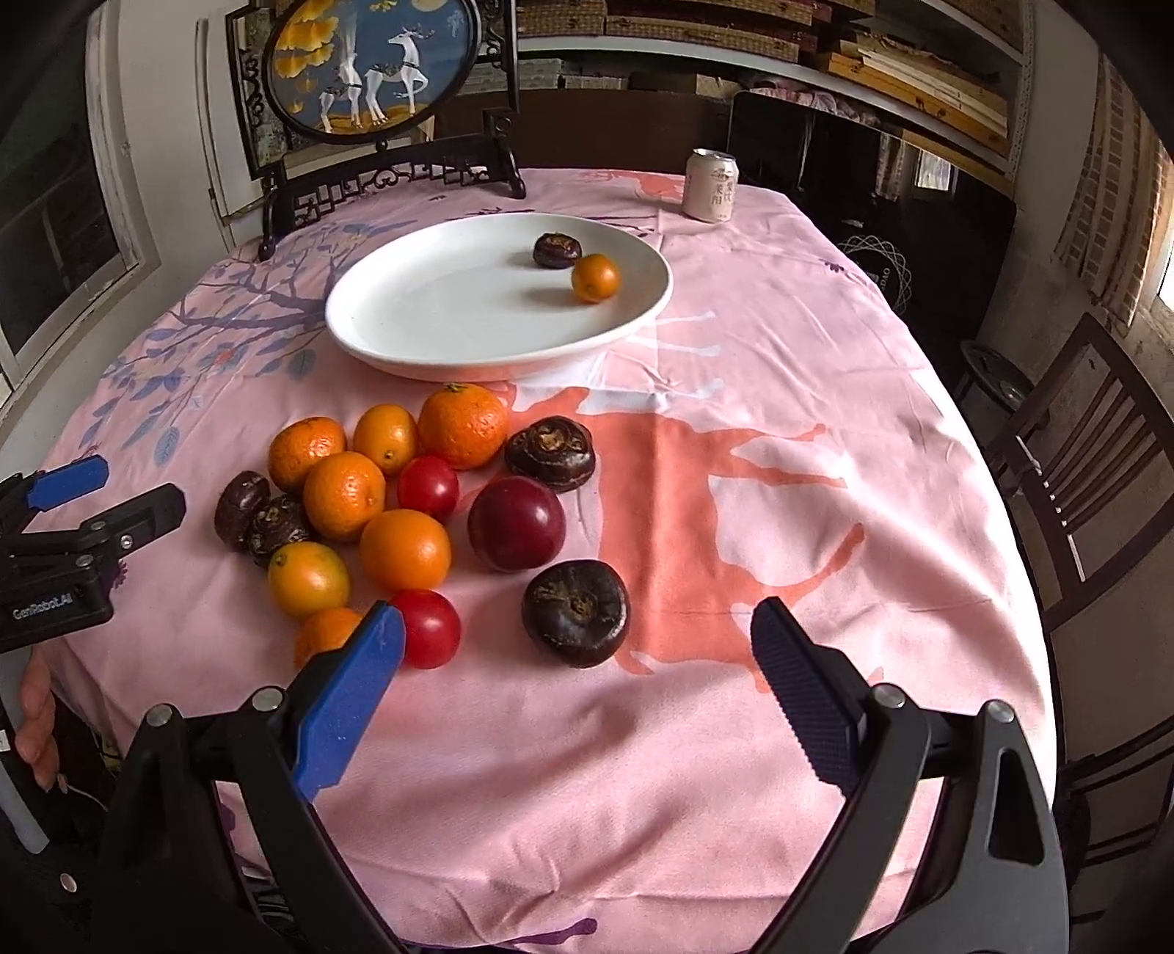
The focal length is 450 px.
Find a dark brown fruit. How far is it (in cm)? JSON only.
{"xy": [577, 607], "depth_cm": 15.6}
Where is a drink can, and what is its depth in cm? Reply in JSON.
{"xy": [711, 173], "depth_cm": 42.6}
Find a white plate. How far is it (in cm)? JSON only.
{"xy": [454, 299], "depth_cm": 32.1}
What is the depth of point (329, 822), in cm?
10.6
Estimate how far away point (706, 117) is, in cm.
87.2
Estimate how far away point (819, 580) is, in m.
0.181
